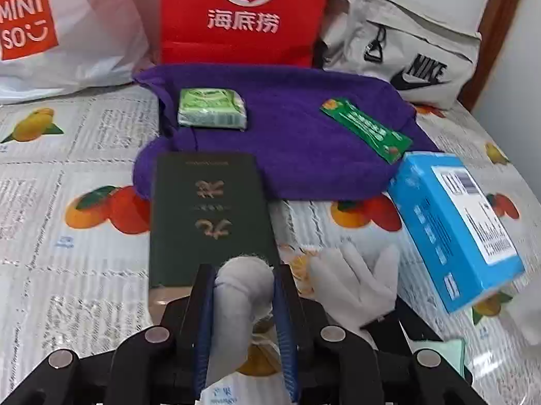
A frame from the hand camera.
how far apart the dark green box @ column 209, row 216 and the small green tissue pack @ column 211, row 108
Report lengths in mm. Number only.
170
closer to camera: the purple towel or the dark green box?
dark green box
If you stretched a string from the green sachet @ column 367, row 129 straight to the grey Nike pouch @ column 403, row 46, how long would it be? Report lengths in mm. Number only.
183
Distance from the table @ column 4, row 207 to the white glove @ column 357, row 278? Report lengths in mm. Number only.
321
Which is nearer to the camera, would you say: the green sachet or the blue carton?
blue carton
